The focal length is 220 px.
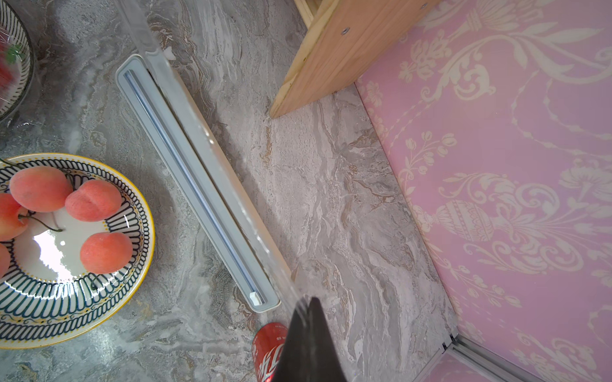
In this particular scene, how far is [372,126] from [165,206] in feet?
1.37

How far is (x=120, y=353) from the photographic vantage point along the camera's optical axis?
0.30 meters

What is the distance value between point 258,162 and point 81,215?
9.24 inches

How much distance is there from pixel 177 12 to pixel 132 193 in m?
0.28

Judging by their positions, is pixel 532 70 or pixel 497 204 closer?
pixel 532 70

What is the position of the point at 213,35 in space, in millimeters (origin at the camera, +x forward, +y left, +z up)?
(375, 160, 251)

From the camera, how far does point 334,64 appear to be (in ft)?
0.98

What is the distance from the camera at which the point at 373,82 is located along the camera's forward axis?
45.3 centimetres

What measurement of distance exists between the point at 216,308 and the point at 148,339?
92 millimetres

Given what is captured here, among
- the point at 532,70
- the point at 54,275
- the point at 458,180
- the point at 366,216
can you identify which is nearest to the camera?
the point at 532,70

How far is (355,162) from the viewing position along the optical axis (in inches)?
18.24

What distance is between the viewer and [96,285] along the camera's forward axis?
0.29 m

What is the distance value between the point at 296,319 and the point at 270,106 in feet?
1.25

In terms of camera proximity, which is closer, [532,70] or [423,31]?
[532,70]

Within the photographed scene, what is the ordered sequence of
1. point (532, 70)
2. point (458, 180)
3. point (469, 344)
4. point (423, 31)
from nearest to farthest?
point (532, 70) < point (423, 31) < point (458, 180) < point (469, 344)

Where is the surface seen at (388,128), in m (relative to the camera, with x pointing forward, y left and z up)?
(0.469, -0.176, 0.124)

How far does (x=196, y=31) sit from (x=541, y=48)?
0.47 meters

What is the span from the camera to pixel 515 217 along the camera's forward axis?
340 mm

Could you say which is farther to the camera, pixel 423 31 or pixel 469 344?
pixel 469 344

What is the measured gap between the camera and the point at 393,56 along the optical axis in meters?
0.39

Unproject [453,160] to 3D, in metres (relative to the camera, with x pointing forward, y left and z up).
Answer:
(0.380, -0.254, 0.049)

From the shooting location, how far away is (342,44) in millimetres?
249

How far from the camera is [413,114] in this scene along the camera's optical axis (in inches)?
16.04
